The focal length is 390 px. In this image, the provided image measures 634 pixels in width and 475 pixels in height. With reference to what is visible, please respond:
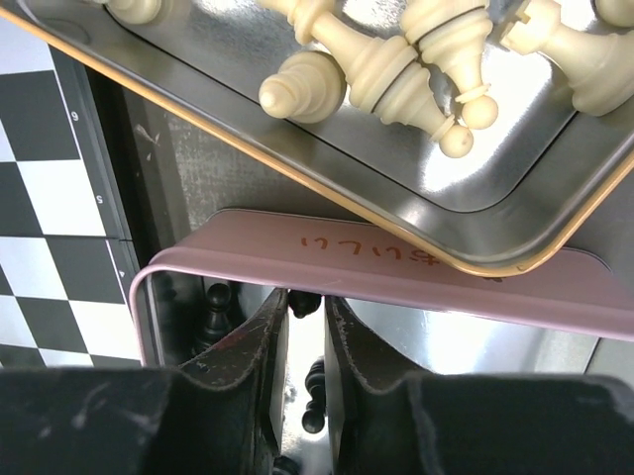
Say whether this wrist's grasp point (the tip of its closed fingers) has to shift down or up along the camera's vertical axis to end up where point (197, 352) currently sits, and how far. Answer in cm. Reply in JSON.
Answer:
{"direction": "down", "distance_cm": 3.4}

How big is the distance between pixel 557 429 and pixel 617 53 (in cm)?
11.9

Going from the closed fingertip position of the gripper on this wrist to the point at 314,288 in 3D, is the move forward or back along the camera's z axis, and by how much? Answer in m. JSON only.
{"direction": "back", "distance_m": 0.027}

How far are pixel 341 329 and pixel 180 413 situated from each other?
0.228ft

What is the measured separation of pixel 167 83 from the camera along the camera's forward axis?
0.408 ft

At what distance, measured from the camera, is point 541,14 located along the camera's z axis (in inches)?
4.32

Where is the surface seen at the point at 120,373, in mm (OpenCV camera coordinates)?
(-17, 12, 34)

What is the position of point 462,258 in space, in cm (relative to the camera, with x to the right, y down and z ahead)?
(4.1, 0.5, 11.0)

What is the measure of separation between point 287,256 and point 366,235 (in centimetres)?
3.7

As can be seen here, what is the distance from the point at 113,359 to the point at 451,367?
17.9 cm

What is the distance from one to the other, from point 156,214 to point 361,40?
0.417ft

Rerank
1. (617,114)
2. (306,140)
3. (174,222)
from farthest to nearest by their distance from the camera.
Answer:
(174,222) > (306,140) > (617,114)

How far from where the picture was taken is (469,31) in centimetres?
11.0

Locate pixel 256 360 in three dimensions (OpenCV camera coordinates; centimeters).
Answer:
(-1.2, 2.4, 7.9)

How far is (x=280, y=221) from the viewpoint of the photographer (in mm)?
167

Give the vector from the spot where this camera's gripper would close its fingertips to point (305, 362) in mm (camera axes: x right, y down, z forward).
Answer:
(-2, 44, 54)

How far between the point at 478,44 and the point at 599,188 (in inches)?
2.09

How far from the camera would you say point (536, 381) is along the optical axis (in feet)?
0.111

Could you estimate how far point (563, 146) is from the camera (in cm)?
12.8

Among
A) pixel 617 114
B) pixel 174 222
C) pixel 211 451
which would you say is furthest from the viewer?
pixel 174 222

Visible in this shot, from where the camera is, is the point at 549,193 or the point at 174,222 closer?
the point at 549,193

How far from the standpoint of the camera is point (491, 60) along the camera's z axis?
0.130 metres

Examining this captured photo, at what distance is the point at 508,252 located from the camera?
0.360 feet

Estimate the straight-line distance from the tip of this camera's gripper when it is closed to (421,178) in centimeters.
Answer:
6.4

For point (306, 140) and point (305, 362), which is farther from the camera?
point (305, 362)

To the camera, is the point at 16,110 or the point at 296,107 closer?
the point at 296,107

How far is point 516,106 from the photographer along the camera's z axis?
134 millimetres
